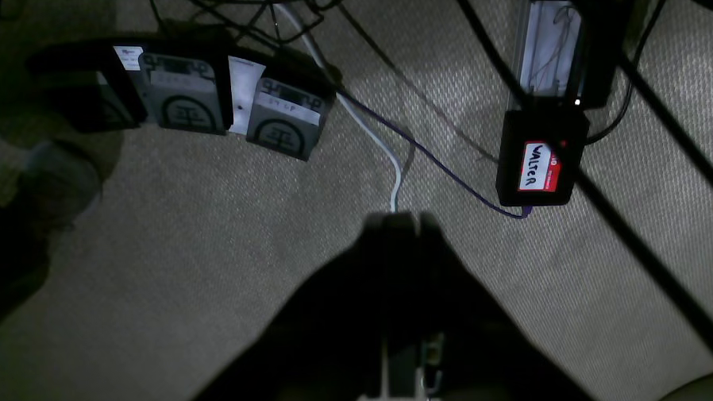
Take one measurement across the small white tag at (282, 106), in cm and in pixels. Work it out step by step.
Actual span: about 7.4 cm
Opposite edges: (256, 97), (319, 119)
Span in the image = sqrt((319 - 256)^2 + (119 - 97)^2) = 67 px
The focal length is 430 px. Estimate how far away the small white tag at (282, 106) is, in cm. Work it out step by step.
Depth = focal length * actual span / span in the image = 430 * 7.4 / 67 = 47.5 cm
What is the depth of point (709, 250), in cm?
64.4
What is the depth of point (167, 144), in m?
0.544
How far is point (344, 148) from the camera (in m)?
0.551
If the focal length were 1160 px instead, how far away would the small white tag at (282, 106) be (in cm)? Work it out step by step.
Depth = focal length * actual span / span in the image = 1160 * 7.4 / 67 = 128.1 cm
